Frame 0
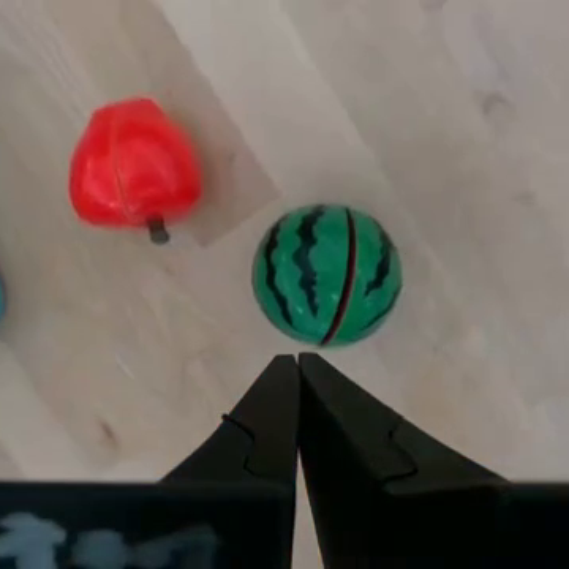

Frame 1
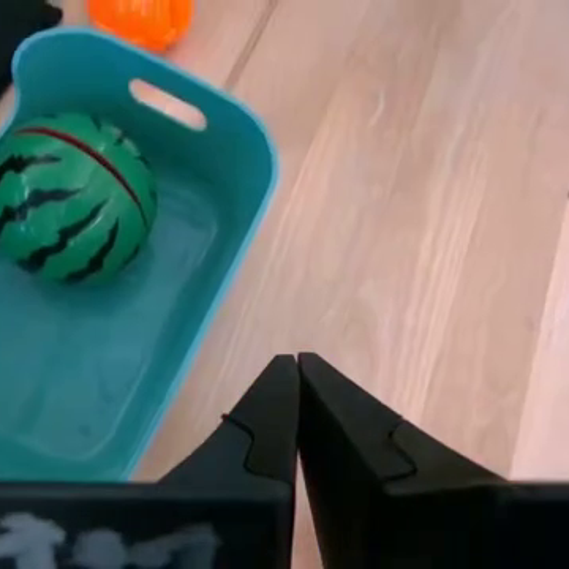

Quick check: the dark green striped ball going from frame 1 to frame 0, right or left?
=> right
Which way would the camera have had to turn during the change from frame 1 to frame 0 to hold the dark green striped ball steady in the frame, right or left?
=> right
